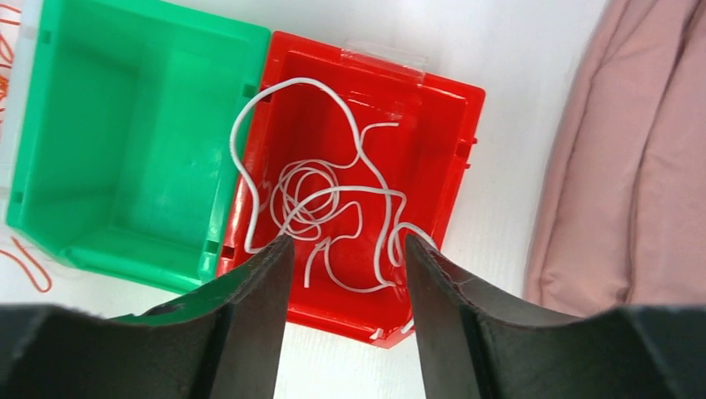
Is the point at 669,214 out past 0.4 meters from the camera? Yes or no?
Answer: no
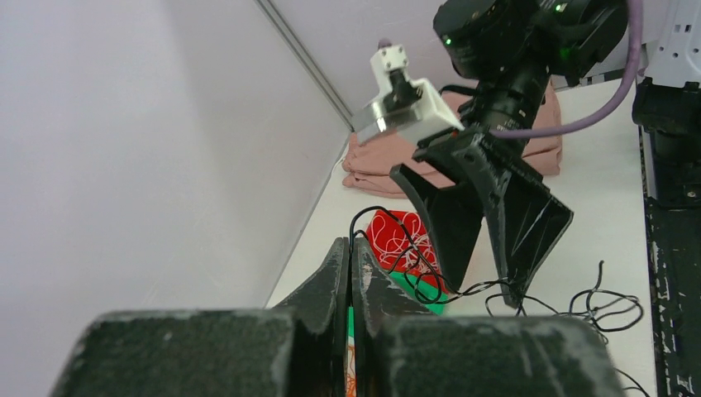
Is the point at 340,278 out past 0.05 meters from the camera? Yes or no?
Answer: yes
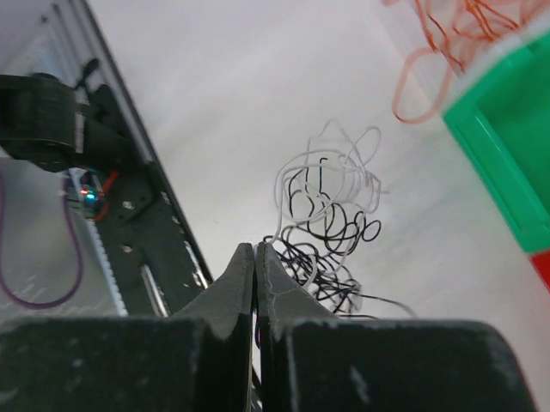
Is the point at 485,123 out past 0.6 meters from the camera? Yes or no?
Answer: no
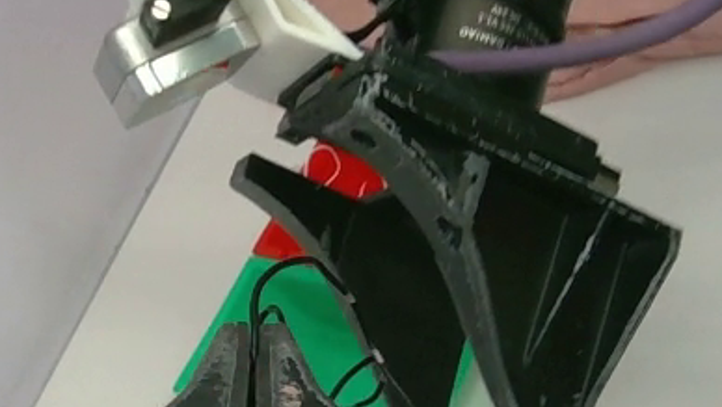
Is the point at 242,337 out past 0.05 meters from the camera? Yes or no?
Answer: yes
